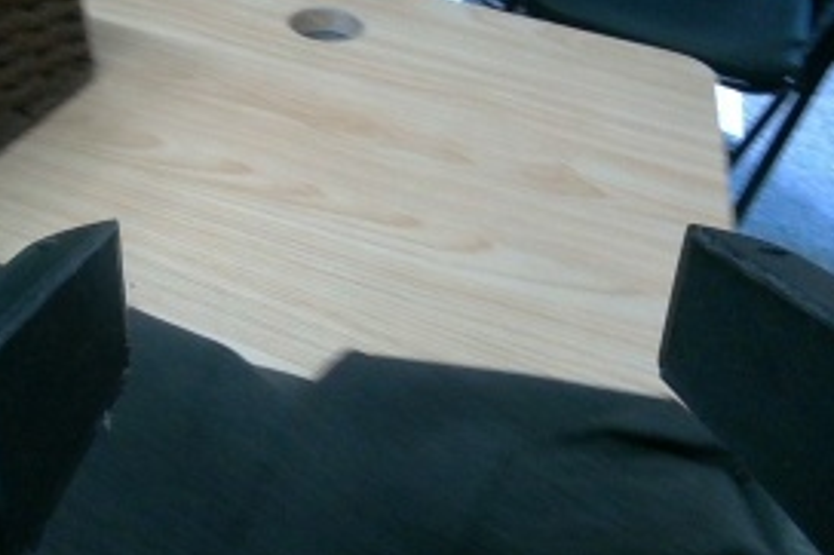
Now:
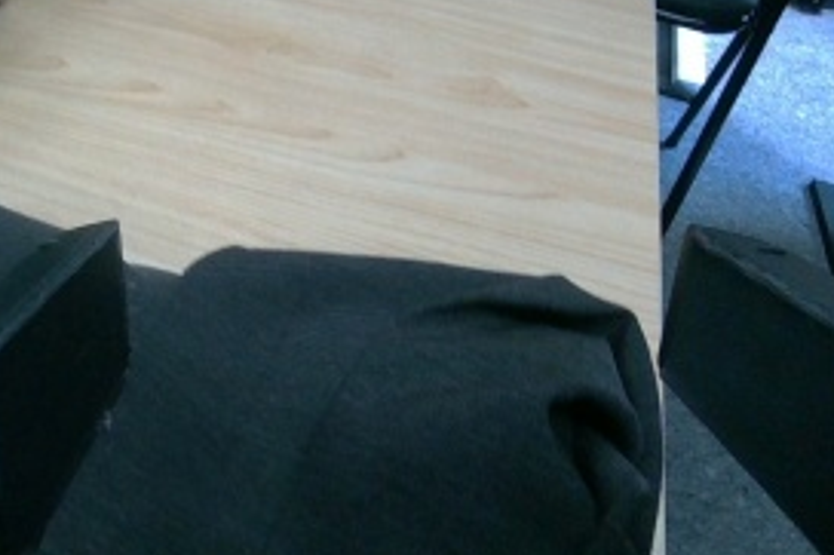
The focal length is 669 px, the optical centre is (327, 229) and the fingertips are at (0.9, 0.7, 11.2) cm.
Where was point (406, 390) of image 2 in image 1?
[550, 526]
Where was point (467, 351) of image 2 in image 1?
[603, 486]
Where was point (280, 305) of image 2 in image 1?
[408, 419]
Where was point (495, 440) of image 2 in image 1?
out of view
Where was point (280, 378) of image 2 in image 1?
[417, 499]
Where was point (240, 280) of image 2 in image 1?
[366, 389]
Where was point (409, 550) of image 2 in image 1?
out of view
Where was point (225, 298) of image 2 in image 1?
[352, 408]
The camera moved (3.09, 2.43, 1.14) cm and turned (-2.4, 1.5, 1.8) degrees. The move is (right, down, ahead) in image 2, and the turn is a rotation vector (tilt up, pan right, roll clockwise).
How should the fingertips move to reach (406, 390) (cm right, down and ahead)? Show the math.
Same point in image 1: (550, 526)
Lens distortion: small
Corrected for the turn = (550, 526) rotated by (2.4, -1.5, -1.8) degrees = (536, 484)
Parallax in x = 536 - 406 = 130 px
Pixels from centre = 536 - 327 = 209 px
Depth = (focal length · move right - pixels from centre · move ahead) / parallax = (669 · 3.09 - 209 · 1.14) / 130 = (2067.21 - 238.26) / 130 = 1828.95 / 130 = 14.1 cm
Right of the camera = (x - centre x) · depth / focal length = (406 - 327) · 14.1 / 669 = 1.7 cm
Down from the camera = (y - centre y) · depth / focal length = (390 - 229) · 14.1 / 669 = 3.4 cm
Offset = (right, down, depth) - fingertips = (1.7, 3.4, 14.1) - (0.9, 0.7, 11.2) = (0.8, 2.7, 2.9) cm
If I closed now, would that point be between the fingertips? no
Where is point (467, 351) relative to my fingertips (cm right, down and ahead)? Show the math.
Same point in image 1: (603, 486)
Lens distortion: small
Corrected for the turn = (603, 486) rotated by (2.4, -1.5, -1.8) degrees = (586, 444)
Parallax in x = 586 - 467 = 119 px
Pixels from centre = 586 - 327 = 259 px
Depth = (focal length · move right - pixels from centre · move ahead) / parallax = (669 · 3.09 - 259 · 1.14) / 119 = (2067.21 - 295.26) / 119 = 1771.95 / 119 = 14.9 cm
Right of the camera = (x - centre x) · depth / focal length = (467 - 327) · 14.9 / 669 = 3.1 cm
Down from the camera = (y - centre y) · depth / focal length = (351 - 229) · 14.9 / 669 = 2.7 cm
Offset = (right, down, depth) - fingertips = (3.1, 2.7, 14.9) - (0.9, 0.7, 11.2) = (2.2, 2.0, 3.7) cm
If I closed now, would that point be between the fingertips? no
